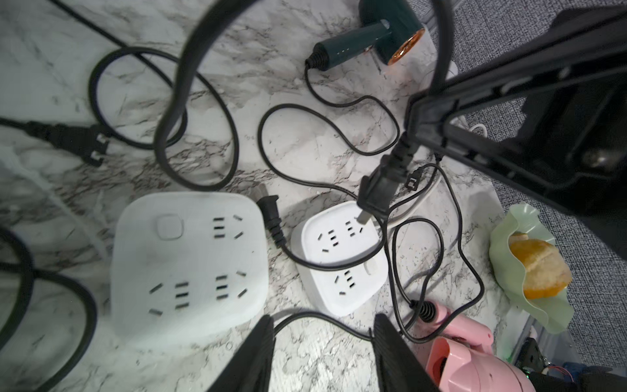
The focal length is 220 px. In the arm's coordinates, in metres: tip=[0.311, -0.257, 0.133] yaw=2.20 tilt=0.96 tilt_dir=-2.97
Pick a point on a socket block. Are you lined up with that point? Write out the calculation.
Socket block: pixel (346, 298)
Where the gripper would land if lowered straight down: (258, 308)
Gap right in the image ≈ 0.085 m
Gap up in the image ≈ 0.005 m
Image right, in the arm's axes = (cos(yaw), sin(yaw)) = (cos(2.20), sin(2.20)) = (-0.589, 0.808)
Image up, in the arm's axes = (-sin(yaw), cos(yaw)) = (-0.808, -0.589)
Move = gap right × image right + gap up × image up = 0.085 × (-0.589, 0.808) + 0.005 × (-0.808, -0.589) = (-0.054, 0.066) m
Target = tip + move = (0.311, -0.257) + (-0.054, 0.066) = (0.257, -0.191) m
Distance to move = √((-0.054)² + 0.066²) = 0.085 m
Lined up (within 0.02 m)? 0.085 ≥ 0.02, so no
